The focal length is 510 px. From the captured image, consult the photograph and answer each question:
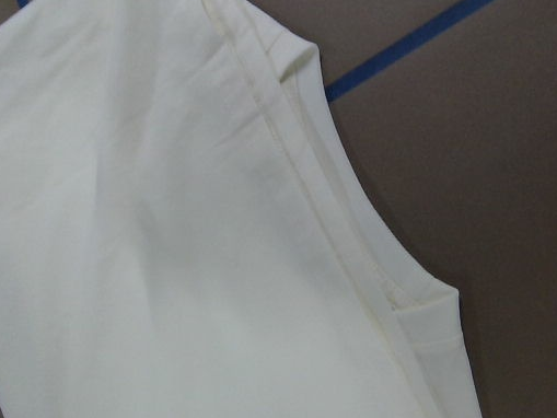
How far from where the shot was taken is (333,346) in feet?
0.968

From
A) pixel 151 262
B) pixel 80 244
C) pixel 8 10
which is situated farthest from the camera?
pixel 8 10

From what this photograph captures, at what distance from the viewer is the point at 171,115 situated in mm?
343

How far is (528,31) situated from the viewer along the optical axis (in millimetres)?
260

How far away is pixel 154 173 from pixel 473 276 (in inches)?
8.39

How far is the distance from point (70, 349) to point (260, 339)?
0.510 ft

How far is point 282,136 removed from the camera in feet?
0.995

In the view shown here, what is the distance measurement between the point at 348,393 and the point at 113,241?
191 millimetres

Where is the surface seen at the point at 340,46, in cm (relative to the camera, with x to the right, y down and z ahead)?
(3.7, -9.6, 29.8)

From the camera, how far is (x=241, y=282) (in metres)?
0.320

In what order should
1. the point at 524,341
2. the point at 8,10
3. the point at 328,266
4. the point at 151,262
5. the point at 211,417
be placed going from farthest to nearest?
the point at 8,10 → the point at 151,262 → the point at 211,417 → the point at 328,266 → the point at 524,341

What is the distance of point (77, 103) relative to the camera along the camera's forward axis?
377mm

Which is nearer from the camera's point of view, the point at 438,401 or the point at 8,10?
the point at 438,401

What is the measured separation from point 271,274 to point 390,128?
0.368 ft

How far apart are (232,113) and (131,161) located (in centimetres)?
8.5

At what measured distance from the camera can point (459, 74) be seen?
27.2 centimetres

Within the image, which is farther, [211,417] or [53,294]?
[53,294]

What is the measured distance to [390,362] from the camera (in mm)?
282

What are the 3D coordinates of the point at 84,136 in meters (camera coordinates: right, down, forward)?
(-0.141, -0.053, 0.373)

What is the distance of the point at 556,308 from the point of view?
0.828 feet

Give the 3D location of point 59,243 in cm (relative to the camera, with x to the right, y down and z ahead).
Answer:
(-16.2, 2.6, 38.0)

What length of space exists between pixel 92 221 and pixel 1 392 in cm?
16.2

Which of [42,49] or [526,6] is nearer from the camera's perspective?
[526,6]
